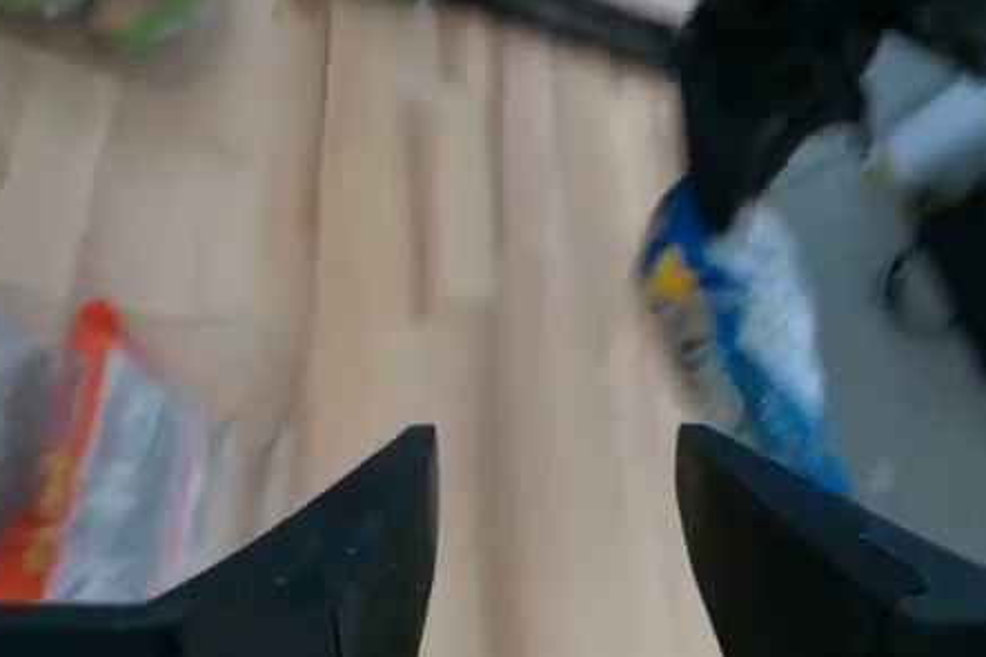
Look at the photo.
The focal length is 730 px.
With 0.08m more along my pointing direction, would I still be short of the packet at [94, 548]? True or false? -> true
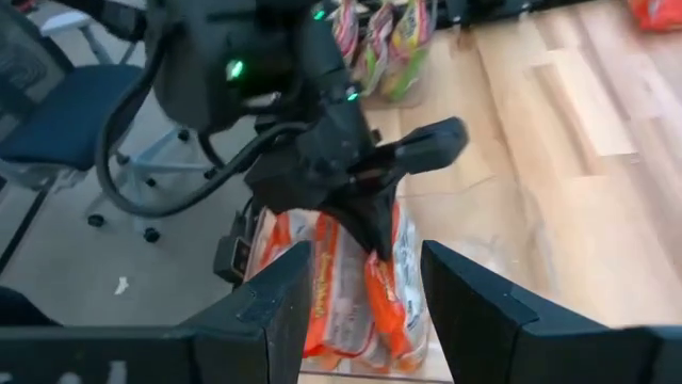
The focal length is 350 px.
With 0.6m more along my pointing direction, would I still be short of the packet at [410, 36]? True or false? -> false
